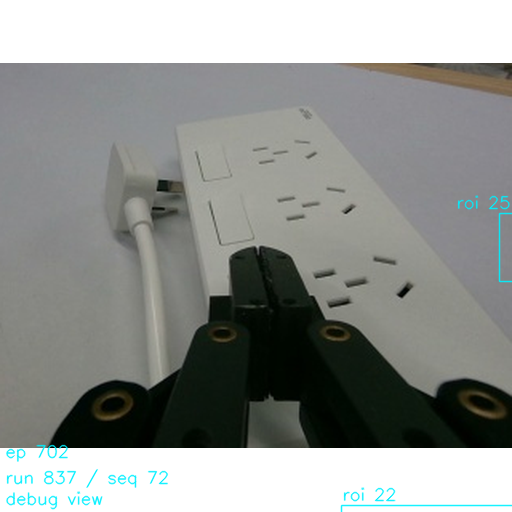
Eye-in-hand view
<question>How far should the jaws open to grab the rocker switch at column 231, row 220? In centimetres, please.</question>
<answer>1.4 centimeters</answer>
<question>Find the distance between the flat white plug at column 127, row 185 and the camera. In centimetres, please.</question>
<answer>Close to 15.6 centimeters.</answer>
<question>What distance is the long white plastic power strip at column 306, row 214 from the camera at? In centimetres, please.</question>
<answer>Its depth is about 14.5 centimeters.</answer>
